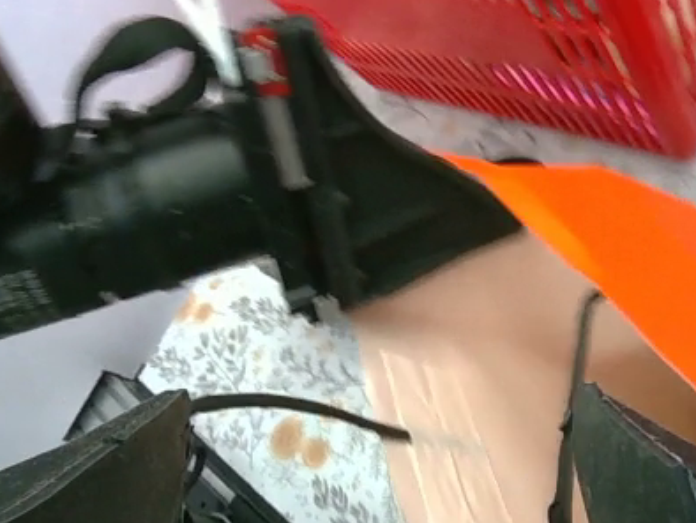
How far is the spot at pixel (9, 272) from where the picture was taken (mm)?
218
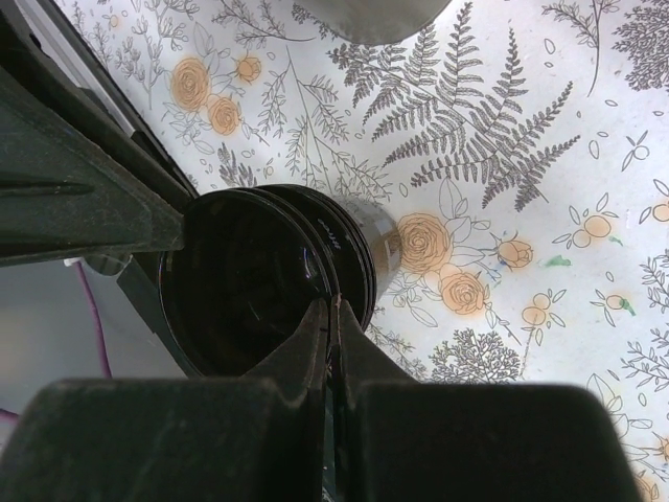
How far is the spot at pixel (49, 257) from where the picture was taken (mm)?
135
